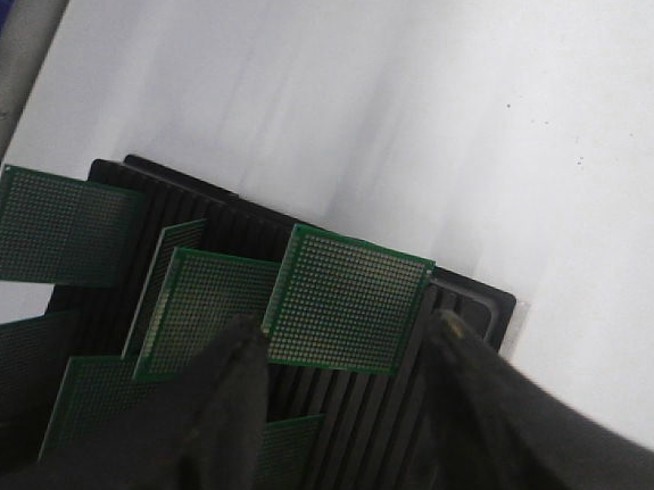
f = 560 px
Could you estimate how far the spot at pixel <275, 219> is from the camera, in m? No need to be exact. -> 0.32 metres
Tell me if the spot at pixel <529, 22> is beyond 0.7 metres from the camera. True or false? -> false
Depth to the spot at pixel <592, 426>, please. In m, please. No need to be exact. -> 0.08 metres
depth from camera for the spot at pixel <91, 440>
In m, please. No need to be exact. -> 0.07 metres
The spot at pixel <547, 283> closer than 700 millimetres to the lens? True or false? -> true
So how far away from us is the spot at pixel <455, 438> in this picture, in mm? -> 101 millimetres
